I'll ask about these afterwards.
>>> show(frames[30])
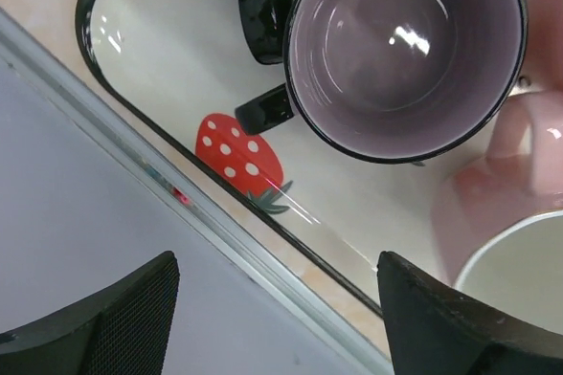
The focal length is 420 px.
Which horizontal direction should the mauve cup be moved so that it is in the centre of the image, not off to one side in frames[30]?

Left

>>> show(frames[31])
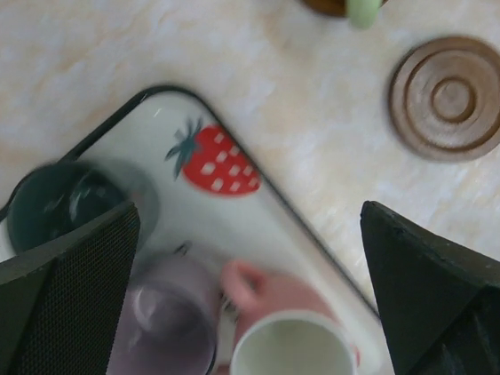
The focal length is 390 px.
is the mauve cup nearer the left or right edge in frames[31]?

Left

